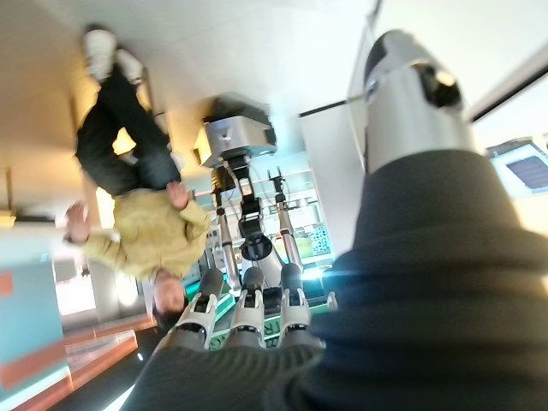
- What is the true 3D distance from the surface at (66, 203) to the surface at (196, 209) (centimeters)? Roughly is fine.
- about 229 cm
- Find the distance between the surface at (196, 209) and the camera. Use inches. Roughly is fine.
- about 55 in
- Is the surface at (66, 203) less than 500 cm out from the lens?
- yes
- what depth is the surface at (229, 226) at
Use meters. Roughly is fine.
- about 1.84 m
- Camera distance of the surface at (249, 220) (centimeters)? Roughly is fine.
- about 176 cm
